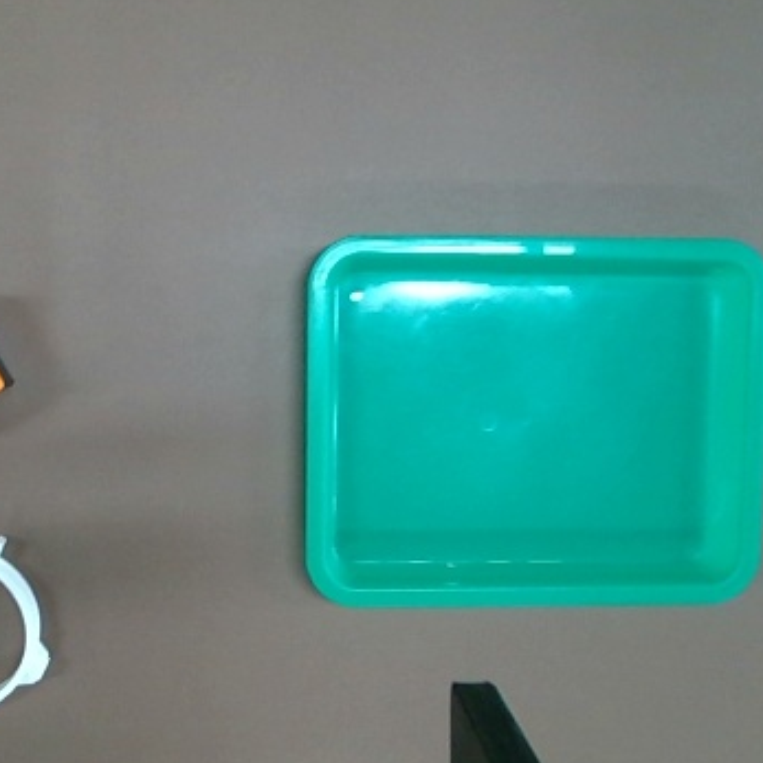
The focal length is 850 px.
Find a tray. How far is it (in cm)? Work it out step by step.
Pixel: (537, 410)
Edges: (538, 238), (538, 603)
Size in the image = 603 − 238 = 365 px
Real size ≈ 26.1 cm
Depth = focal length × real size ÷ size in the image = 850 × 26.1 ÷ 365 = 60.8 cm
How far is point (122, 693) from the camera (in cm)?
63.5
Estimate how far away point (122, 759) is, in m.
0.638
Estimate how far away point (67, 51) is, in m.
0.600
